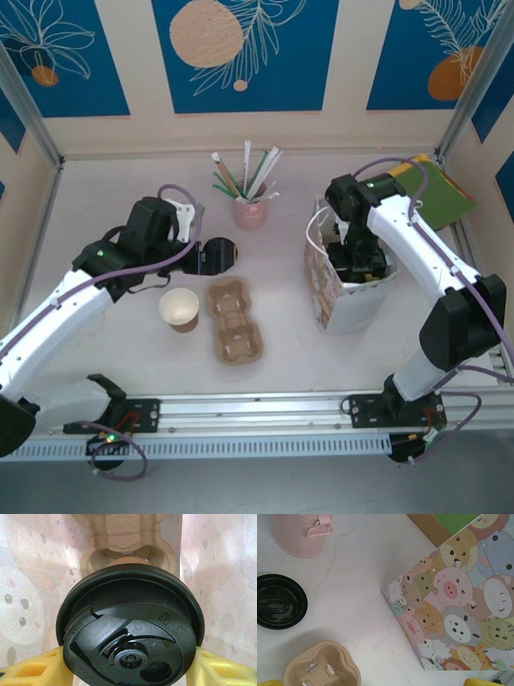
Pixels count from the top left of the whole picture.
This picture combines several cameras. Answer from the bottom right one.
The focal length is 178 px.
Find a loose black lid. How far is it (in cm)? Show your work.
Position in the image: (275, 601)
Edges: (266, 628), (283, 575)
Size in the image = √((283 - 266)² + (628 - 575)²) = 56 px
Actual size ≈ 8.8 cm
Depth = focal length × actual size / size in the image = 178 × 8.8 / 56 = 28.0 cm
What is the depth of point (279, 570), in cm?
30.8
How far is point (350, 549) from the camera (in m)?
0.39
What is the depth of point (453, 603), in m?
0.27
